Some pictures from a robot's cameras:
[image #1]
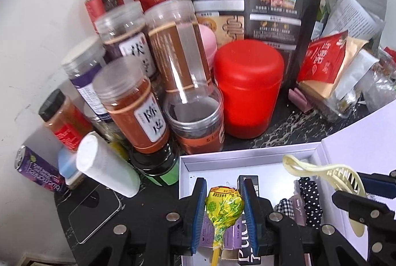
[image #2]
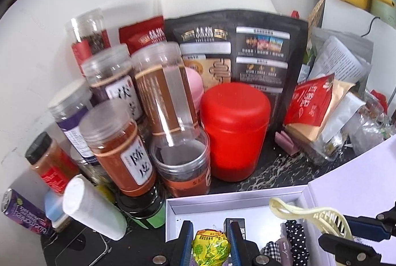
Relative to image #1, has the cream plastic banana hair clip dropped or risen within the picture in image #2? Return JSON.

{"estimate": "dropped"}

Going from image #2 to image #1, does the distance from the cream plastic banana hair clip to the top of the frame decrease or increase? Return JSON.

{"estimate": "decrease"}

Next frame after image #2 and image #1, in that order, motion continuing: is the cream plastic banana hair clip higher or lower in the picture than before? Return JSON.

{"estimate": "higher"}

